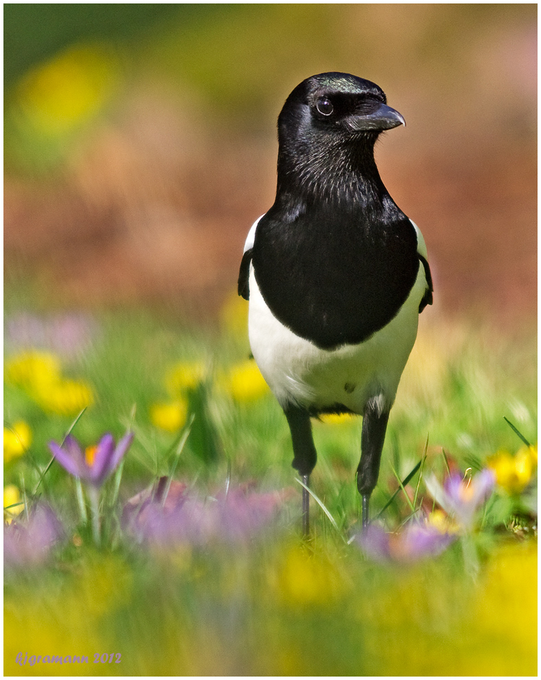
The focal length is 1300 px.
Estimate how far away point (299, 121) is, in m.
0.669
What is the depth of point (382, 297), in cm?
65.4
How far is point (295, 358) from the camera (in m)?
0.667
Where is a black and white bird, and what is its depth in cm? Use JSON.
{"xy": [334, 272], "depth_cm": 64.6}
